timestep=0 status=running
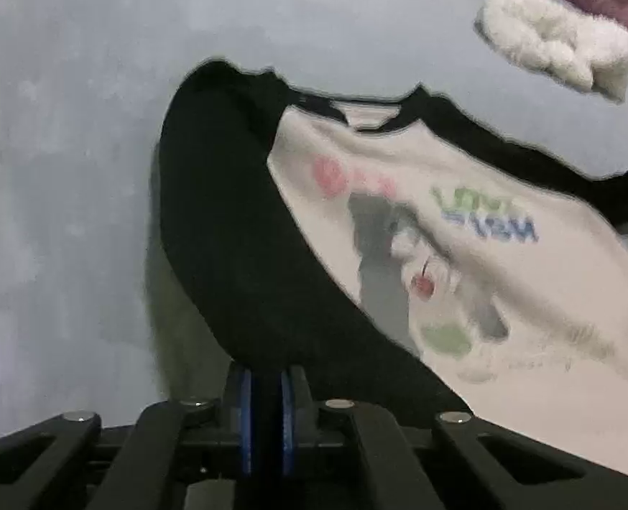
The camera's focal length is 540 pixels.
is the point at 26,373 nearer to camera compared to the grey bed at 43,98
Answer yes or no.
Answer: Yes.
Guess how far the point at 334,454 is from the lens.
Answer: 9.6 centimetres or so.
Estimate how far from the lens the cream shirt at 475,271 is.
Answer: It's roughly 34.4 centimetres from the lens.
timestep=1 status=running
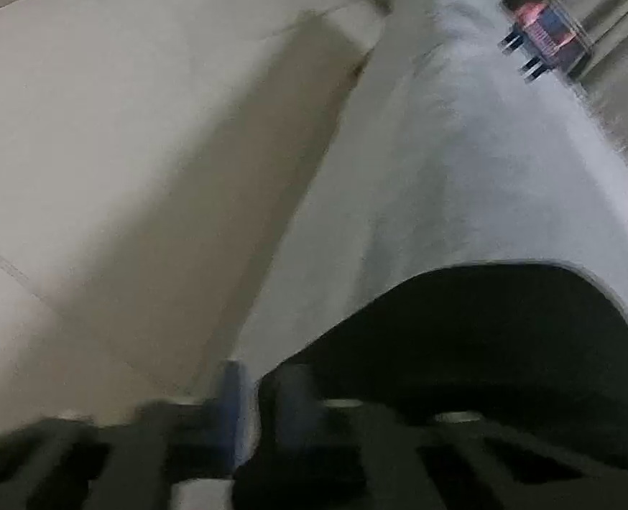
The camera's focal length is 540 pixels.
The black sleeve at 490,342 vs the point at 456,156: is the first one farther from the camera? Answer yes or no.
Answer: No.
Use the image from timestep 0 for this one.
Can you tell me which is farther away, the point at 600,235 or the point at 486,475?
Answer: The point at 600,235, I'd say.
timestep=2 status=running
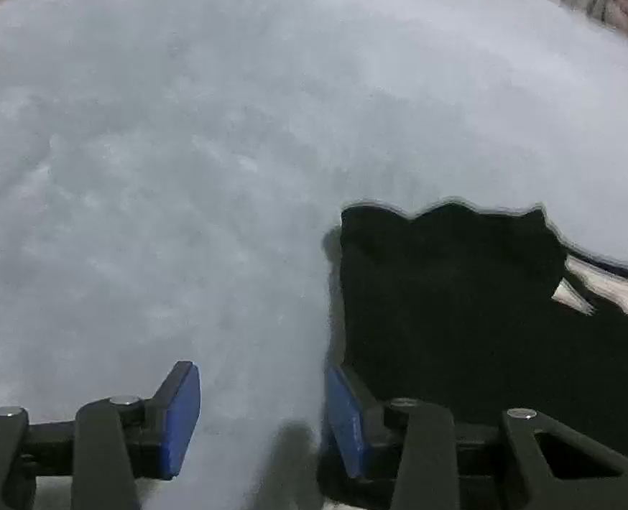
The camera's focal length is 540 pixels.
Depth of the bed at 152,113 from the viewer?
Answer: I'd estimate 27.5 centimetres.
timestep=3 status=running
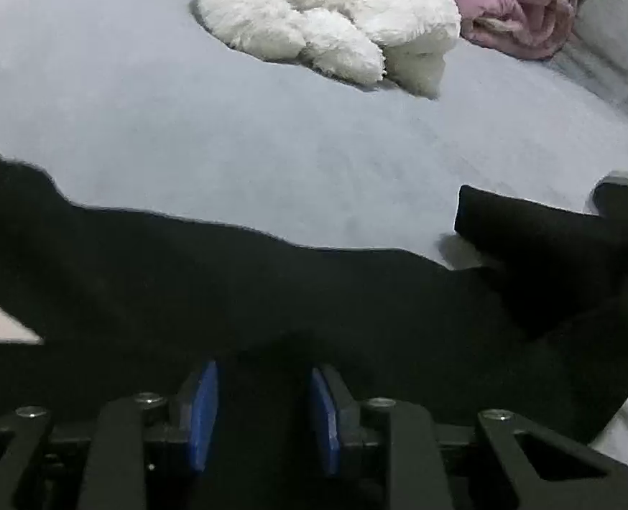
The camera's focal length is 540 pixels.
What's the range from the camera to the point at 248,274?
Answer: The camera is 20.5 centimetres from the point at 248,274.
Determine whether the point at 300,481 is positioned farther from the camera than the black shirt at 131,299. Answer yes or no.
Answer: No.
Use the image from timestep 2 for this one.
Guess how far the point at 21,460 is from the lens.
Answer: I'd estimate 7.7 centimetres.
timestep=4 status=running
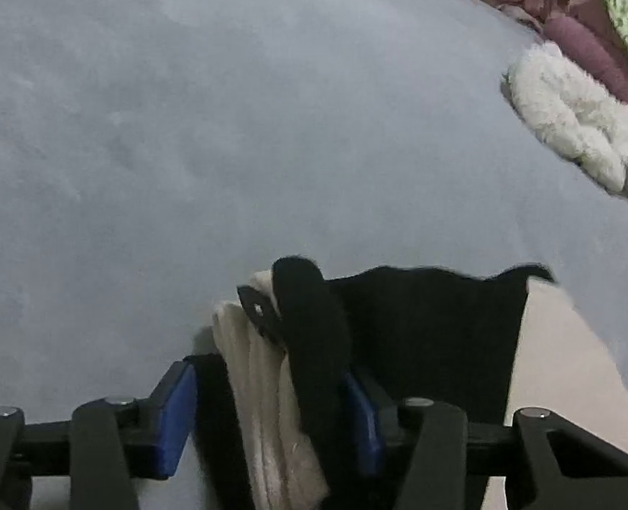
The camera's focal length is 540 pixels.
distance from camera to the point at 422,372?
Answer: 16.4 centimetres or so.
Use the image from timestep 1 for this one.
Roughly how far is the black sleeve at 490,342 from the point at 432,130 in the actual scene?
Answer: 19.4 centimetres or so.
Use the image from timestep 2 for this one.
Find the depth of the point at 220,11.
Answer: Close to 42.7 centimetres.
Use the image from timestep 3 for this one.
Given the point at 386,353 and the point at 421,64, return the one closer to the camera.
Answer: The point at 386,353 is nearer the lens.
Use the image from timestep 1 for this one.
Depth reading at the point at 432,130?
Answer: Depth: 33.2 centimetres.
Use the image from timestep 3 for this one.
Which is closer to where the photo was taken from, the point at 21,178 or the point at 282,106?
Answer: The nearer one is the point at 21,178.
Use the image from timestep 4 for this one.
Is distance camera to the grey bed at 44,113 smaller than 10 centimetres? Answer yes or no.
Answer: No.
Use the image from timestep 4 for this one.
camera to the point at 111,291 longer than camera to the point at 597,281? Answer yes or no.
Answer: No.
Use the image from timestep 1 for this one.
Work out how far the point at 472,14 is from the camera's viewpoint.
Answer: About 69.2 centimetres.
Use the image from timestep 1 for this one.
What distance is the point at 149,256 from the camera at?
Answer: Maybe 65.7 centimetres.
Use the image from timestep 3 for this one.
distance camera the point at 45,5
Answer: It's 38.6 centimetres away.
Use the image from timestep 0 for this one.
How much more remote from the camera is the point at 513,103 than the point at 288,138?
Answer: The point at 513,103 is 23.6 centimetres farther back.
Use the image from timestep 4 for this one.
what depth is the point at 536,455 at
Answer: About 7.7 centimetres.
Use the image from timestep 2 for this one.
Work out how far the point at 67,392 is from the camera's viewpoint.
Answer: That's 15.3 centimetres.
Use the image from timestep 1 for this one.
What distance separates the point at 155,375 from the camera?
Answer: 57.2 centimetres or so.
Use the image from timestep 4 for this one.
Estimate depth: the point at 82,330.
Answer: It's roughly 16.9 centimetres from the lens.
